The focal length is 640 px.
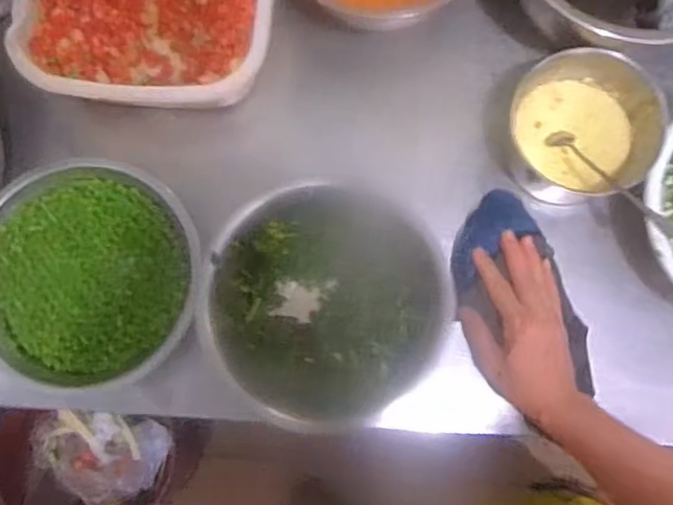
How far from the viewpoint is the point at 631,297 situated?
694 mm

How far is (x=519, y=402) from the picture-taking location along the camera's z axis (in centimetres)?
62.2

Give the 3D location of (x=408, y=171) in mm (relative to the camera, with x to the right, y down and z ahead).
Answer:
(83, -93, 745)

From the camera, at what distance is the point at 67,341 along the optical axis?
2.136ft

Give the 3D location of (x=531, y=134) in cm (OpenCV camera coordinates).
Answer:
(21.0, -12.7, 69.0)

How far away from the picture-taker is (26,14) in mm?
657

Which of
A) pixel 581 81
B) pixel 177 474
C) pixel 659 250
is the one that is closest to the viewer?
pixel 659 250

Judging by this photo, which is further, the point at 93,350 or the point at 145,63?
the point at 145,63

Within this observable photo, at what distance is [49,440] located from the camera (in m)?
1.18

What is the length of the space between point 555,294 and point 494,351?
8.9 cm

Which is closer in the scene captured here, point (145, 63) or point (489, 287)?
point (489, 287)

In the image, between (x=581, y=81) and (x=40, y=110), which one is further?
(x=40, y=110)

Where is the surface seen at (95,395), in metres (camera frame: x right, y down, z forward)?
(-0.230, 0.137, 0.616)

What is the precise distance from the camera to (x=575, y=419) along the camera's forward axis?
0.61 metres

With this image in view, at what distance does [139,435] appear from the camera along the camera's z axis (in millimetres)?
1229

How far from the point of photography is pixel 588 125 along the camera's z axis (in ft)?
2.20

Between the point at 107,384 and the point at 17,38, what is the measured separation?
0.35m

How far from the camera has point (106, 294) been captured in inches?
26.56

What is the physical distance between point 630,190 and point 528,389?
0.22m

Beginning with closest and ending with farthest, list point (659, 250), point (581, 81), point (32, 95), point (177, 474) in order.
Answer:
point (659, 250) < point (581, 81) < point (32, 95) < point (177, 474)

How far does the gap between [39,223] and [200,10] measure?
27.8 centimetres

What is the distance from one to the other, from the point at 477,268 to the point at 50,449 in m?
0.92

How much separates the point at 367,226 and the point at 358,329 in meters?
0.11
